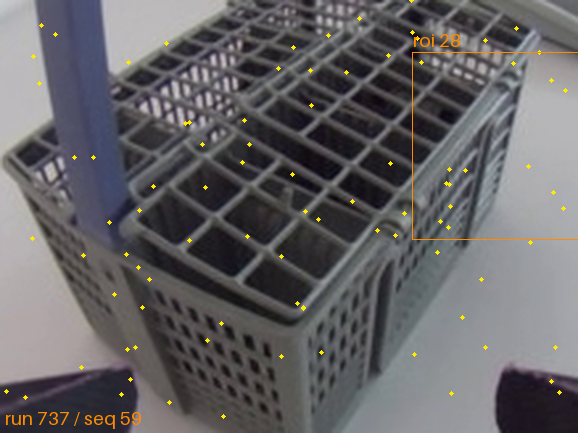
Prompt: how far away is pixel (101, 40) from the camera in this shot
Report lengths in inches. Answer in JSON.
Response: {"value_in": 5.7}

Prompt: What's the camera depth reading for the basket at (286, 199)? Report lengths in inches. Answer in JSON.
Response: {"value_in": 7.5}

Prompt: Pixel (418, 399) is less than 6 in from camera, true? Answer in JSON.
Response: {"value": false}

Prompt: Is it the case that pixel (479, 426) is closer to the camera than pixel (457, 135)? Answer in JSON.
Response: {"value": false}

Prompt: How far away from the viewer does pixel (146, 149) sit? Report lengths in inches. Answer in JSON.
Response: {"value_in": 8.3}

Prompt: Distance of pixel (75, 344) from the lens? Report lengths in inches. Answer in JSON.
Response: {"value_in": 11.7}

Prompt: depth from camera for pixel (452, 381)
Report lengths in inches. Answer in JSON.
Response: {"value_in": 10.7}

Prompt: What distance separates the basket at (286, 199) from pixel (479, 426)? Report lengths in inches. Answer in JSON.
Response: {"value_in": 5.8}

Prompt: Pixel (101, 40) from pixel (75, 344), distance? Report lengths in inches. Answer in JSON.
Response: {"value_in": 7.9}

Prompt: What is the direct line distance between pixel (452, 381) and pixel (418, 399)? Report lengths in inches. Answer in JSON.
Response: {"value_in": 0.8}

